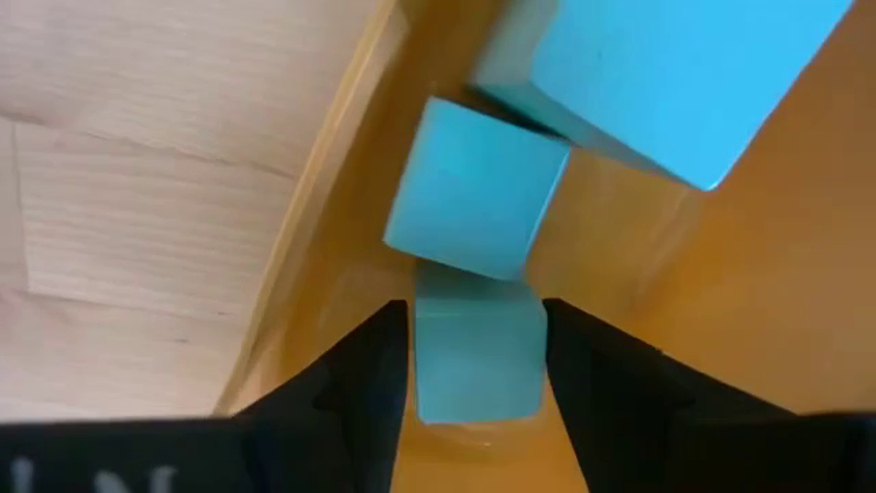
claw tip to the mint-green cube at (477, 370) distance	15 mm
